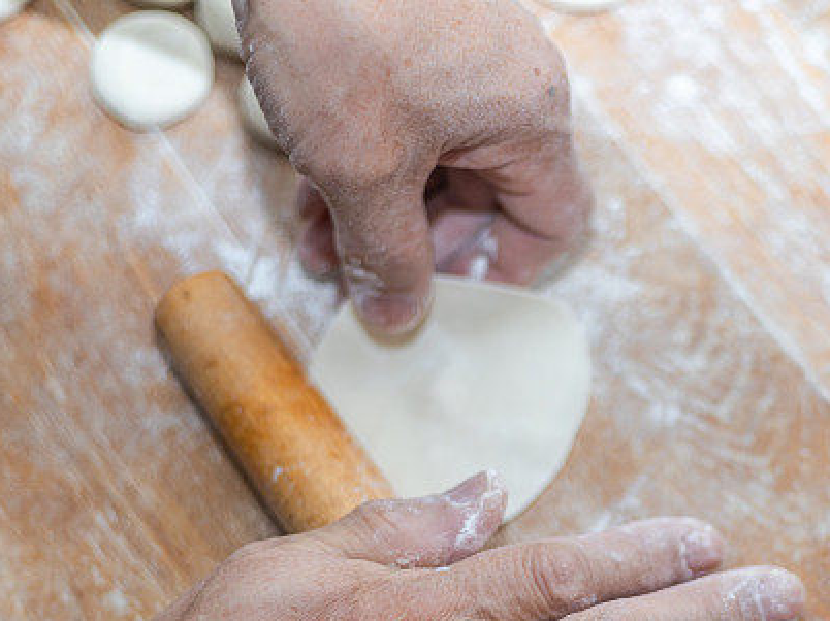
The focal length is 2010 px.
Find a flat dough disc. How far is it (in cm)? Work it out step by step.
Position in the image: (463, 390)
Edge pixels: (323, 390), (587, 388)
Apparent size = sqrt((587 - 323)^2 + (390 - 388)^2) = 264 px
True size: about 7.6 cm
Depth = focal length * true size / apparent size = 2010 * 7.6 / 264 = 57.9 cm
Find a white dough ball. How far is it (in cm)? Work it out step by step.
Position in the image: (151, 69)
Edge pixels: (91, 85), (209, 52)
Apparent size = sqrt((209 - 91)^2 + (85 - 52)^2) = 123 px
True size: about 3.7 cm
Depth = focal length * true size / apparent size = 2010 * 3.7 / 123 = 60.5 cm
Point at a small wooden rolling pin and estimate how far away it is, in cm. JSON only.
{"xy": [323, 494], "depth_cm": 54.4}
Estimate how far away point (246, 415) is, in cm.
55.1
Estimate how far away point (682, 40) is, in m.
0.61
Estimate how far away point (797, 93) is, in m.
0.61
